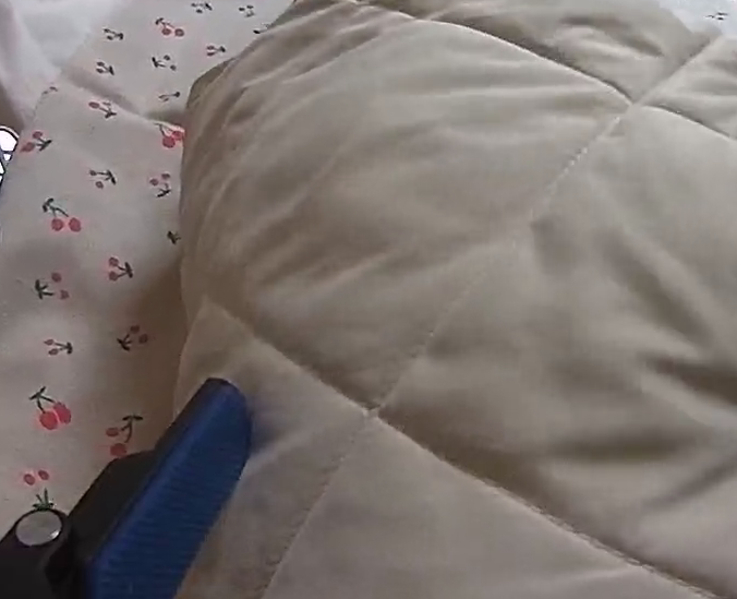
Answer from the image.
The spot at pixel <167, 60> lies at roughly 0.344 meters from the camera.
Looking through the camera, the spot at pixel <31, 430> is about 0.214 meters away.
The spot at pixel <83, 378> sits 0.234 meters from the camera.
For the spot at pixel <157, 523> versus the spot at pixel <103, 78>, the deeper object is the spot at pixel <103, 78>.
The depth of the spot at pixel <89, 74> is 0.316 meters.
The spot at pixel <25, 405> is at a depth of 0.220 meters.
The straight-line distance between the spot at pixel <157, 523> and the spot at pixel <89, 74> is 0.293 meters.
